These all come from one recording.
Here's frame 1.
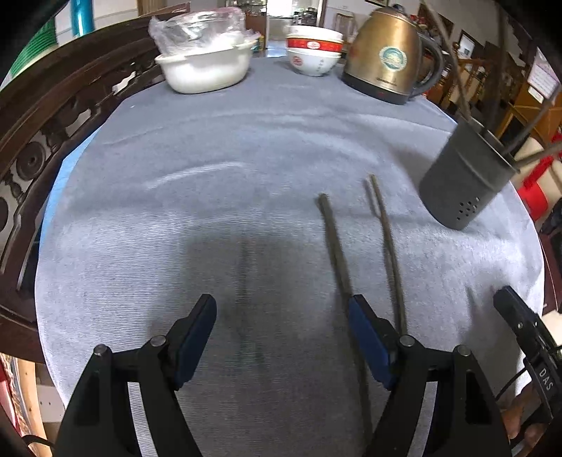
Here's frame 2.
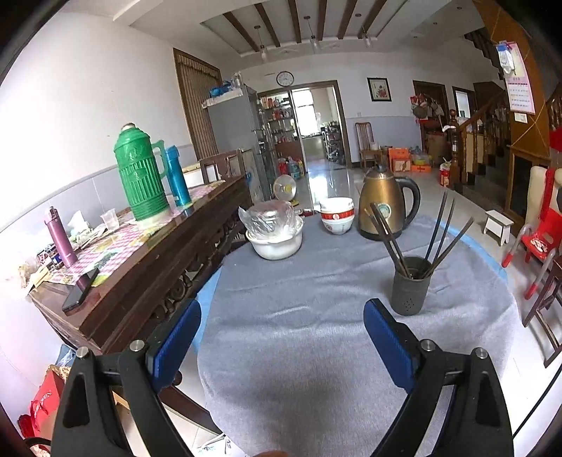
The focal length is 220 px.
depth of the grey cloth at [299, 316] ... 44.5 cm
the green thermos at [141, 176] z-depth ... 51.2 cm
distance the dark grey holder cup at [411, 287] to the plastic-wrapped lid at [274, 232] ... 39.0 cm
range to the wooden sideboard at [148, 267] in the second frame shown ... 41.0 cm
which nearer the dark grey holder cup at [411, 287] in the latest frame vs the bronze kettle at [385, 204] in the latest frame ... The dark grey holder cup
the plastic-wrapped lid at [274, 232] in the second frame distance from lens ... 60.9 cm
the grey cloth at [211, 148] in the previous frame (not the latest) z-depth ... 20.1 cm
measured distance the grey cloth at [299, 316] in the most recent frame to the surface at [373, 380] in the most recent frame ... 21.4 cm
